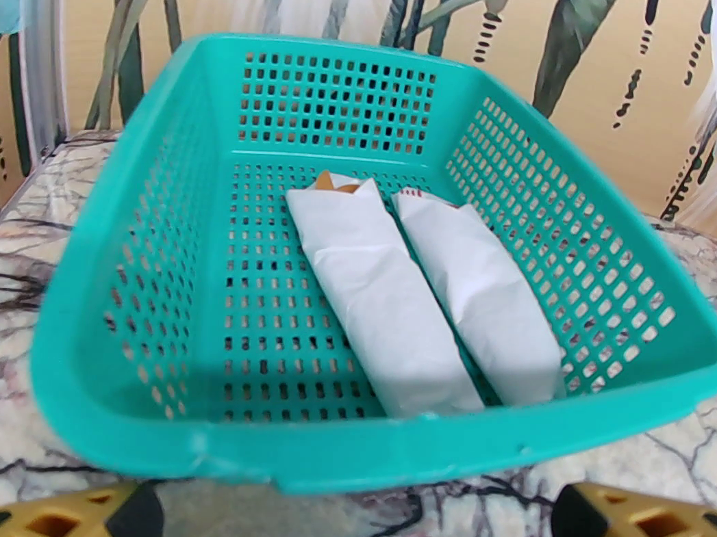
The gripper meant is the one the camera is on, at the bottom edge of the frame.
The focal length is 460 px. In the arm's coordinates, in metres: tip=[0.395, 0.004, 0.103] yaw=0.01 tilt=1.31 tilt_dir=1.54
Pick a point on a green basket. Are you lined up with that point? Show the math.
Green basket: at (370, 452)
Spot straight below the gripper: (334, 500)
Error right in the image ≈ 0.007 m
Error up in the image ≈ 0.007 m
Image right, in the arm's axes = (cos(yaw), sin(yaw)) = (cos(0.01), sin(0.01)) = (1.000, 0.010)
Image up, in the arm's axes = (-sin(yaw), cos(yaw)) = (-0.010, 1.000)
Move = error right × image right + error up × image up = 0.007 × (1.000, 0.010) + 0.007 × (-0.010, 1.000) = (0.007, 0.007) m
Goal = tip + move = (0.395, 0.004) + (0.007, 0.007) = (0.402, 0.011) m
Distance to move = √(0.007² + 0.007²) = 0.010 m
Lined up (within 0.02 m)? 0.010 < 0.02, so yes
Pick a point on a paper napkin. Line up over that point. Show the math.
Paper napkin: at (385, 302)
Spot straight below the gripper: (334, 500)
Error right in the image ≈ 0.035 m
Error up in the image ≈ 0.131 m
Image right, in the arm's axes = (cos(yaw), sin(yaw)) = (cos(0.01), sin(0.01)) = (1.000, 0.010)
Image up, in the arm's axes = (-sin(yaw), cos(yaw)) = (-0.010, 1.000)
Move = error right × image right + error up × image up = 0.035 × (1.000, 0.010) + 0.131 × (-0.010, 1.000) = (0.034, 0.131) m
Goal = tip + move = (0.395, 0.004) + (0.034, 0.131) = (0.429, 0.135) m
Distance to move = √(0.034² + 0.131²) = 0.135 m
Lined up before moving (within 0.02 m)? 0.135 ≥ 0.02, so no
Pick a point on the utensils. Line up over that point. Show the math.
Utensils: at (324, 180)
Spot straight below the gripper: (334, 500)
Error right in the image ≈ 0.002 m
Error up in the image ≈ 0.250 m
Image right, in the arm's axes = (cos(yaw), sin(yaw)) = (cos(0.01), sin(0.01)) = (1.000, 0.010)
Image up, in the arm's axes = (-sin(yaw), cos(yaw)) = (-0.010, 1.000)
Move = error right × image right + error up × image up = 0.002 × (1.000, 0.010) + 0.250 × (-0.010, 1.000) = (-0.001, 0.250) m
Goal = tip + move = (0.395, 0.004) + (-0.001, 0.250) = (0.394, 0.254) m
Distance to move = √((-0.001)² + 0.250²) = 0.250 m
Lined up before moving (within 0.02 m)? 0.250 ≥ 0.02, so no
